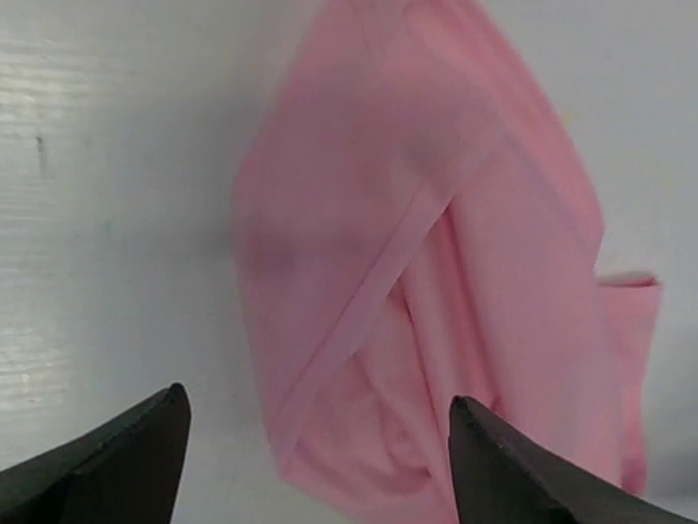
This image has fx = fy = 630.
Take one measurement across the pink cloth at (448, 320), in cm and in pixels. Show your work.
Actual span ≈ 17.2 cm
Edges: (259, 387), (593, 270)
Span in pixels = √((593 − 259)² + (387 − 270)²) = 354 px
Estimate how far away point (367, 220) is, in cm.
26.7
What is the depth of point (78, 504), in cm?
8.9
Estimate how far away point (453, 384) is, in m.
0.288
